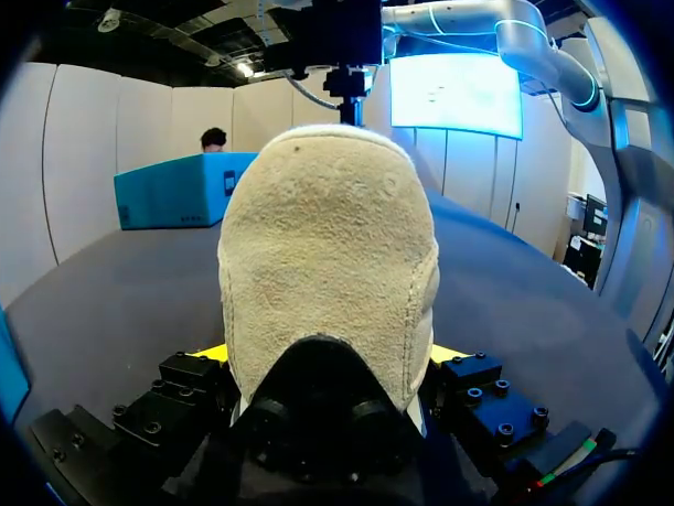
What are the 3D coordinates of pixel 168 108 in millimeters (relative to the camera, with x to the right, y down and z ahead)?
(-1759, -1528, 1607)

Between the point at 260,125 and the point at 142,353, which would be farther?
the point at 260,125

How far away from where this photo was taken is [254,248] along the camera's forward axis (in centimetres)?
6.8

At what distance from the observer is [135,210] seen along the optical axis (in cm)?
37.6

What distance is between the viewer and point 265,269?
6.7 centimetres

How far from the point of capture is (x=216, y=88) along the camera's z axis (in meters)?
1.986

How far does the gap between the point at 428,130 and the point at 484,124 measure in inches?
27.77

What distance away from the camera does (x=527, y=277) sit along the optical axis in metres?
0.237

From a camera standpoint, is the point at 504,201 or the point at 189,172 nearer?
the point at 189,172

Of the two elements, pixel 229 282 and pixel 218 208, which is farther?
pixel 218 208

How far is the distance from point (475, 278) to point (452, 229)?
204 mm

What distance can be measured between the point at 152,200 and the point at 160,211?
32mm

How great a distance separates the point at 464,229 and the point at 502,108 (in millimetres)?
1406

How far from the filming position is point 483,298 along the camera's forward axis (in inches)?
7.79

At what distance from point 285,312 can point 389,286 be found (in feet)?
0.104

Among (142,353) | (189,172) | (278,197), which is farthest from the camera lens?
(189,172)

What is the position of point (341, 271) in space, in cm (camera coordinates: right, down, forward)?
(0.1, 0.5, 6.5)

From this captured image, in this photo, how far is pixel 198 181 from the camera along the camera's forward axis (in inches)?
14.11

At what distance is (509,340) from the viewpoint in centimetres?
14.0

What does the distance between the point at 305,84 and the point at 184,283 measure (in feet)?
8.414

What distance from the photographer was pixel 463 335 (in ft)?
0.499

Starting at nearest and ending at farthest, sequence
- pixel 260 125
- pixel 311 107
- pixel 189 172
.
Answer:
pixel 189 172 → pixel 311 107 → pixel 260 125

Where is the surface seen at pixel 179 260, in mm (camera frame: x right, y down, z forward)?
(-207, 10, 257)
